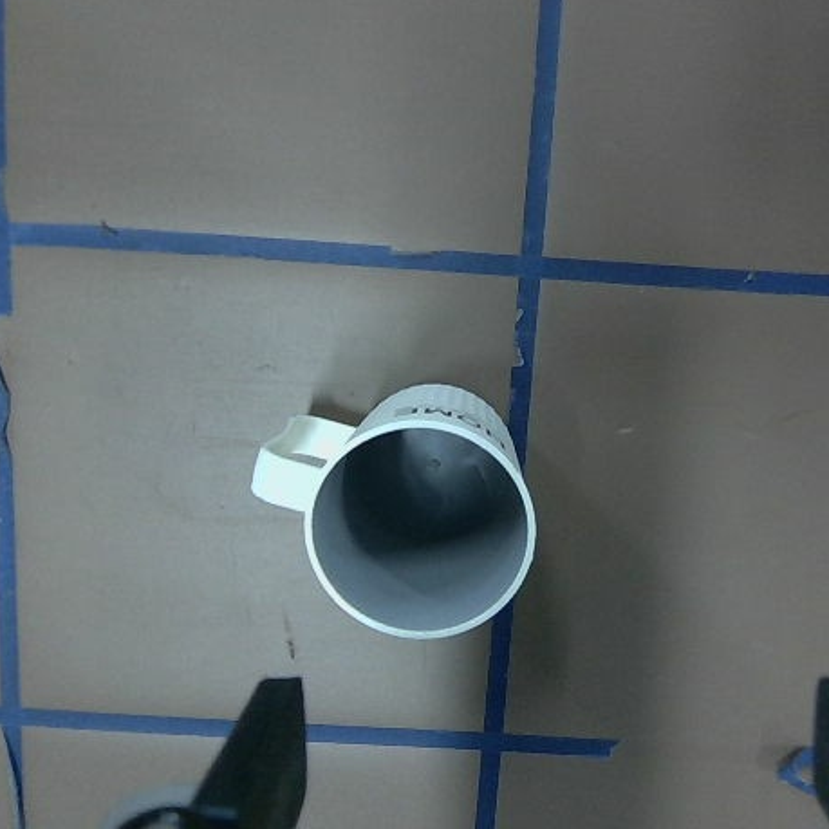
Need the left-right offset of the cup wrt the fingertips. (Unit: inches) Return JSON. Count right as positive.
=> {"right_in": -1.8}
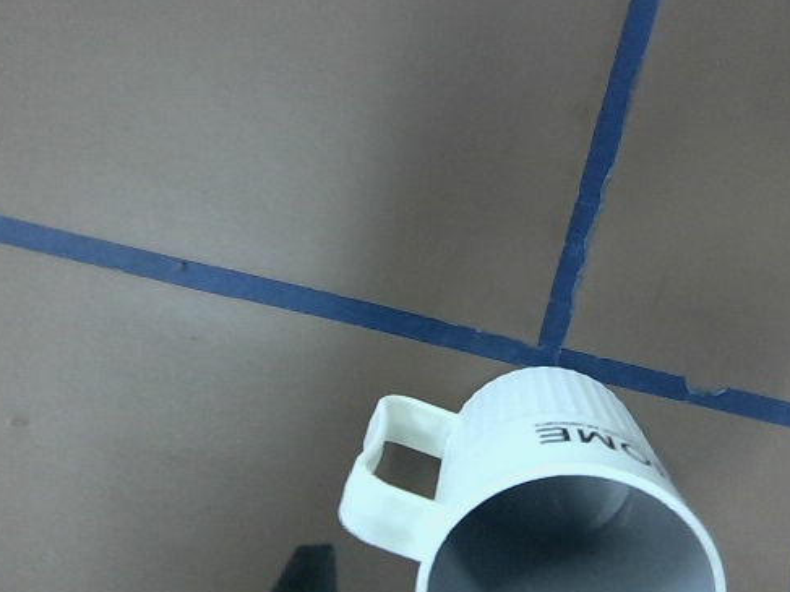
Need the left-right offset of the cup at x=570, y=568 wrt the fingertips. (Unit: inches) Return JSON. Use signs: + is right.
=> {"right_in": 0.5}
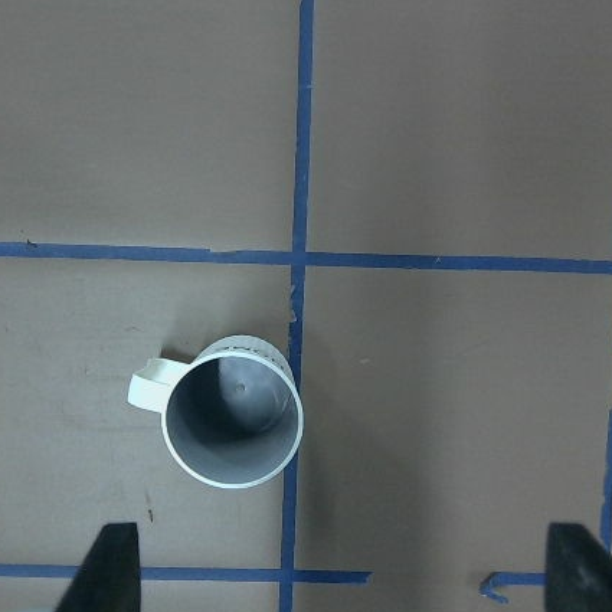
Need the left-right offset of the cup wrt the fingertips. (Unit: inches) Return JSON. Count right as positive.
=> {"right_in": -2.1}
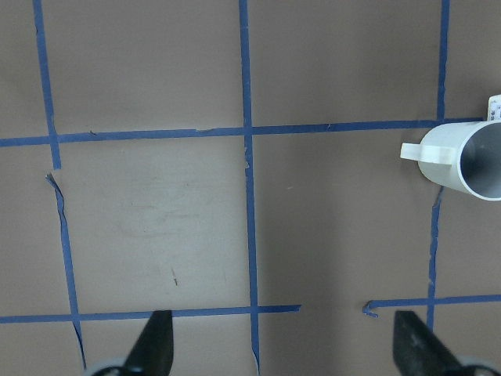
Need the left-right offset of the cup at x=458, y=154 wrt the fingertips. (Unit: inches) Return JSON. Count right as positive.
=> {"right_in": 7.6}
